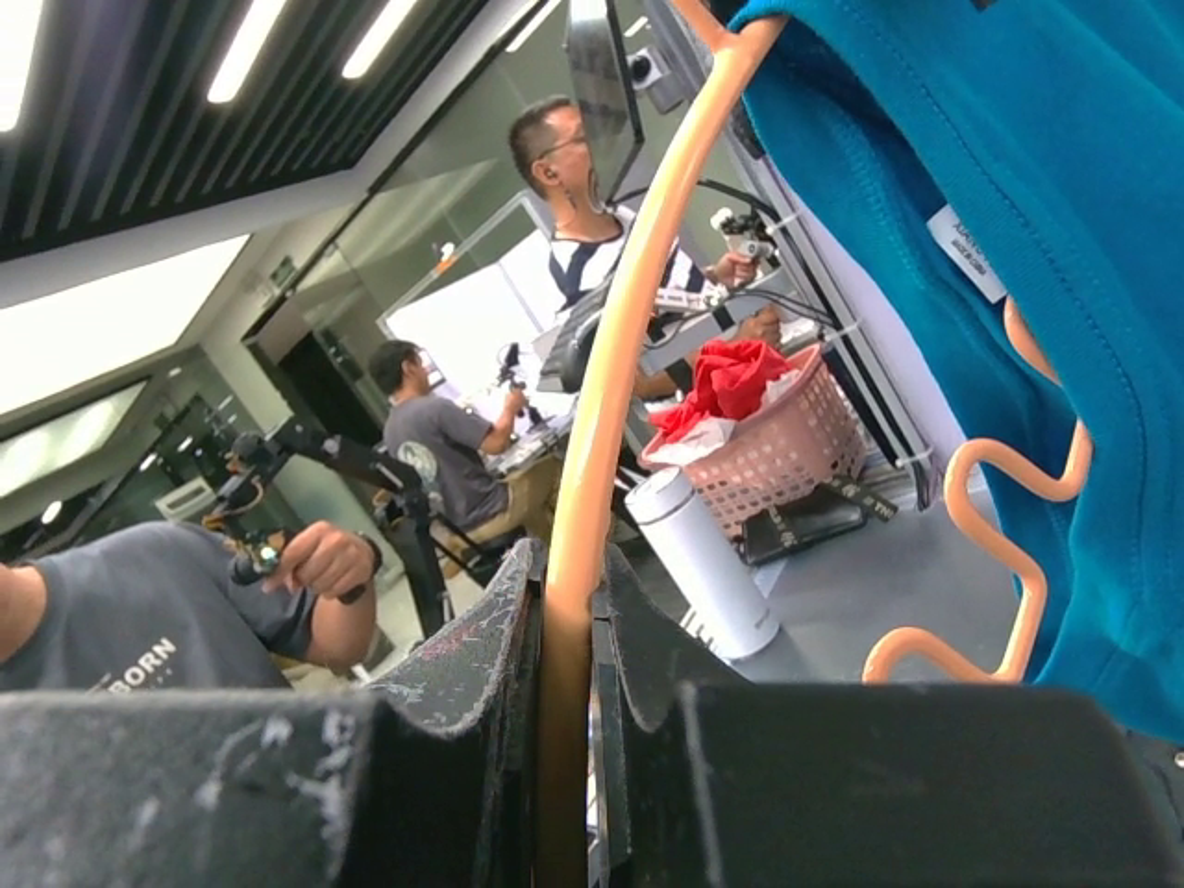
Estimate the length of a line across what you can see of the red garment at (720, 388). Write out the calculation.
Physical size ≈ 17.4 cm
Endpoints: (676, 441), (760, 343)
Size in the image = √((760 - 676)² + (441 - 343)²) = 129 px
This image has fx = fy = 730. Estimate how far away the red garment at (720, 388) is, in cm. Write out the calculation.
Depth = focal length · physical size / size in the image = 730 · 17.4 / 129 = 98.5 cm
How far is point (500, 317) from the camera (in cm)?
417.9
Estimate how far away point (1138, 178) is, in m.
0.155
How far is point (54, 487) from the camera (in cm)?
490.4
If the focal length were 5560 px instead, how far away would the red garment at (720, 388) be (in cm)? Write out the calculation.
Depth = focal length · physical size / size in the image = 5560 · 17.4 / 129 = 750.0 cm
